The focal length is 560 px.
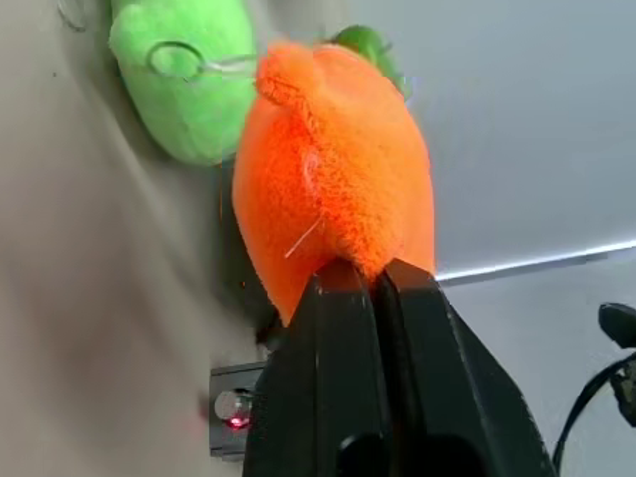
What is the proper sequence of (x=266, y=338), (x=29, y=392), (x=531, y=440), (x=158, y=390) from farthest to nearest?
(x=266, y=338) > (x=158, y=390) > (x=29, y=392) > (x=531, y=440)

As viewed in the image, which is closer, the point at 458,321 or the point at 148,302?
the point at 458,321

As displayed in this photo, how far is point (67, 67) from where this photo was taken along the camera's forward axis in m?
0.181

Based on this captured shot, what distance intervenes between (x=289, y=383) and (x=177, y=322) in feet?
0.523

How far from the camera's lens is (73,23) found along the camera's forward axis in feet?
0.615

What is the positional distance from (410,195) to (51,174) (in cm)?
11.6

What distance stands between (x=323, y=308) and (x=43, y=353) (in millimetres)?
108

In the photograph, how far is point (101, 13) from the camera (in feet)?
0.667

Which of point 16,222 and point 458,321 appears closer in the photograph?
point 458,321

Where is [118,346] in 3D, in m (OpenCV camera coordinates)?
(-0.065, 0.035, 0.180)

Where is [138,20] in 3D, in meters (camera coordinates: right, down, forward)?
(-0.062, -0.075, 0.191)

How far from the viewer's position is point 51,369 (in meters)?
0.152

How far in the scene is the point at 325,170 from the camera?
0.094m

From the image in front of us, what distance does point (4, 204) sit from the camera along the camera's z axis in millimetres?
148

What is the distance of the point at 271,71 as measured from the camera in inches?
3.96

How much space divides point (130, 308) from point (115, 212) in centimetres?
3.3

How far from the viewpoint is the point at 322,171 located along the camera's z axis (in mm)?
94

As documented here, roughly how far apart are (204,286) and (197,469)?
0.243 feet

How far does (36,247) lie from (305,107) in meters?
0.100

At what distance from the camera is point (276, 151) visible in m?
0.100

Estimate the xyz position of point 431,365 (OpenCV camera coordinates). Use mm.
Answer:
(14, 15, 67)

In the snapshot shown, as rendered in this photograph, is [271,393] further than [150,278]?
No

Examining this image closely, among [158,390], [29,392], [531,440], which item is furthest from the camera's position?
[158,390]
